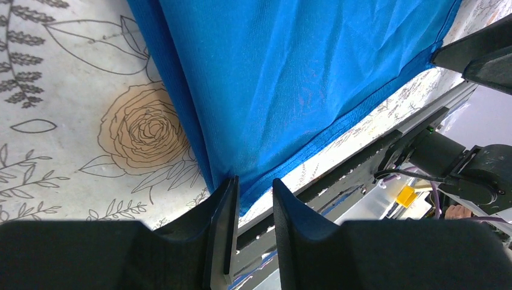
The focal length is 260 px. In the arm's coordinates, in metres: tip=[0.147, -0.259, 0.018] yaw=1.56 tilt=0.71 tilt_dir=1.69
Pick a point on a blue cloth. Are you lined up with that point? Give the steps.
Blue cloth: pixel (279, 69)
Spot straight below the gripper: (246, 174)
Gap right in the picture ~ 0.021 m
Gap up in the picture ~ 0.059 m
Picture right, in the arm's axes = (cos(yaw), sin(yaw)) = (cos(1.56), sin(1.56)) = (0.011, 1.000)
Picture up, in the arm's axes = (-sin(yaw), cos(yaw)) = (-1.000, 0.011)
Move = gap right * picture right + gap up * picture up = 0.021 * (0.011, 1.000) + 0.059 * (-1.000, 0.011) = (-0.059, 0.022) m
New position = tip + move = (0.147, -0.259) + (-0.059, 0.022) = (0.088, -0.237) m
Distance to move = sqrt((-0.059)**2 + 0.022**2) = 0.063 m
Lined up (within 0.02 m)? 0.063 >= 0.02, so no
